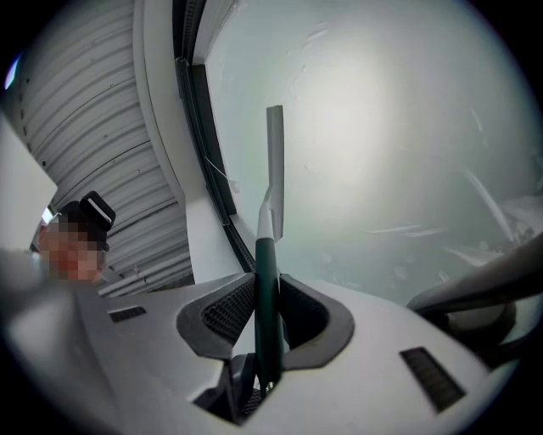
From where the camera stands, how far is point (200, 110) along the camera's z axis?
401 millimetres

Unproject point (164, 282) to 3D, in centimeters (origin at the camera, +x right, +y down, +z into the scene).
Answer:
(-157.9, 103.2, 145.7)

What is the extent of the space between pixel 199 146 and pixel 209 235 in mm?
528

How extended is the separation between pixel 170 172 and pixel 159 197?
17.12 inches

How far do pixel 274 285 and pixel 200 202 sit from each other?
3.819 feet

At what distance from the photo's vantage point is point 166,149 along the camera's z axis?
0.91 meters

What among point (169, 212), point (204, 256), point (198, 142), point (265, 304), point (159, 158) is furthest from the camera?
point (169, 212)

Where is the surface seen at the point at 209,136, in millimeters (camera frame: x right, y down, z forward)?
(-264, -338, 480)

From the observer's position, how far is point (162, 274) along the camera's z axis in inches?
54.21

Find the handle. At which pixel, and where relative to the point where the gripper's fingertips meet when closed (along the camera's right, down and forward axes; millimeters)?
[266, 280], offset (5, 3, -8)

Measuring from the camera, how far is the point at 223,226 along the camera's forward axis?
76.8cm

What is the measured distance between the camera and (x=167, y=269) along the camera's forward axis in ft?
4.58

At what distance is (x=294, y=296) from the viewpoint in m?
0.08

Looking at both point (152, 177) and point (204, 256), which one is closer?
point (204, 256)

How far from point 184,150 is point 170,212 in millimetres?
897

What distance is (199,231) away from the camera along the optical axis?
0.80 m

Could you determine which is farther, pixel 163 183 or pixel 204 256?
pixel 163 183

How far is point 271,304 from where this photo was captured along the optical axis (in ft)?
0.29
